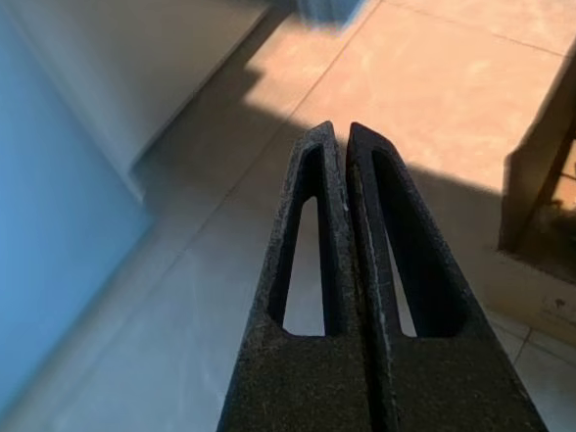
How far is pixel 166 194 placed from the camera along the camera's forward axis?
1321mm

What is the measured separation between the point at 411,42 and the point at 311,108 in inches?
11.40

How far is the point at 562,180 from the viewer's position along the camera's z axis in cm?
118.6

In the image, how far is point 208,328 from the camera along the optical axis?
115.4 cm

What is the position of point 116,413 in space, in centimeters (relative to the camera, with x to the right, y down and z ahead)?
(-29.2, 33.2, 110.4)

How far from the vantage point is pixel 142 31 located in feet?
3.603

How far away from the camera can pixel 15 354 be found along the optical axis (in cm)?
107.2

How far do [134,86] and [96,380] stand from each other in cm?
52.6

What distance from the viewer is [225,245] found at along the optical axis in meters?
1.237

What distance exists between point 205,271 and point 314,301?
0.760ft

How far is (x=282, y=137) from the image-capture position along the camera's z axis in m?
1.346

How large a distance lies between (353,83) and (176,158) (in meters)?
0.420

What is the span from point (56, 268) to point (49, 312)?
85 millimetres

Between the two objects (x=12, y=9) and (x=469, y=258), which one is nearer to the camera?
(x=12, y=9)

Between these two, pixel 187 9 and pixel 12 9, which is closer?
pixel 12 9

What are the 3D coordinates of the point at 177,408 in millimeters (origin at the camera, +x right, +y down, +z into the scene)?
(-186, 320, 1091)

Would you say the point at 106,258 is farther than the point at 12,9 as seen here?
Yes

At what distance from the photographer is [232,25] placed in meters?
1.316

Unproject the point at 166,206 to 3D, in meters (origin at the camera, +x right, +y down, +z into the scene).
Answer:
(-0.251, -0.023, 1.306)

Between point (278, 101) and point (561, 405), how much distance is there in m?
0.810

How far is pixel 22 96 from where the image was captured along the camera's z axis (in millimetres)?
861
